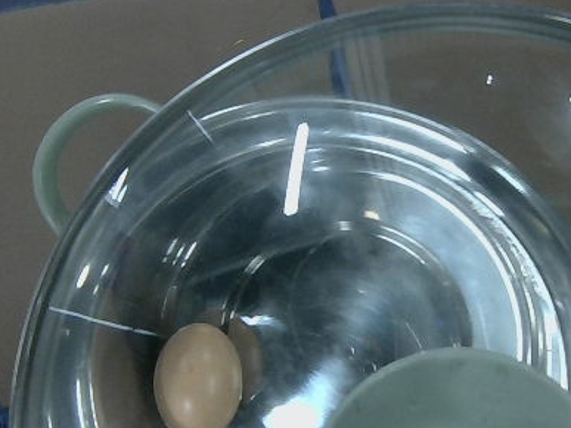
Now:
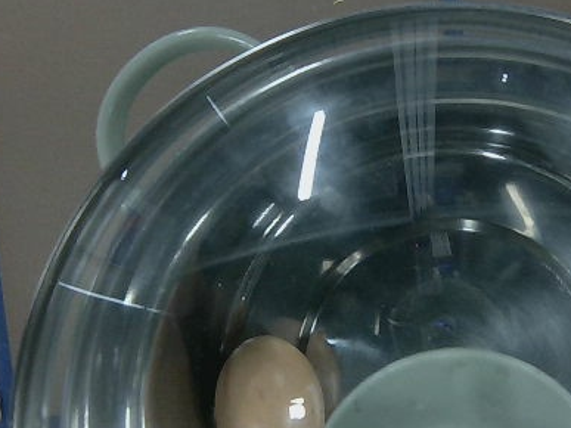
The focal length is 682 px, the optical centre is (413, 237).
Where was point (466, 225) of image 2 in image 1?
[344, 225]
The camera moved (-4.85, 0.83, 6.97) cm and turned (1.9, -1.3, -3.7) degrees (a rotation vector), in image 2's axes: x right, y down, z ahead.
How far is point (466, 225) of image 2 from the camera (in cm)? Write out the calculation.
Match in image 1: (344, 225)
Lens distortion: small
Corrected for the turn = (344, 225) rotated by (-1.9, 1.3, 3.7) degrees = (360, 244)
Shift in x = 360 − 466 = -106 px
Pixels from centre = 360 − 413 = -53 px
Depth = (focal length × move right − pixels from centre × move ahead) / shift = (682 × (-4.85) − (-53) × 6.97) / (-106) = (-3307.7 − (-369.41)) / (-106) = -2938.29 / (-106) = 27.7 cm
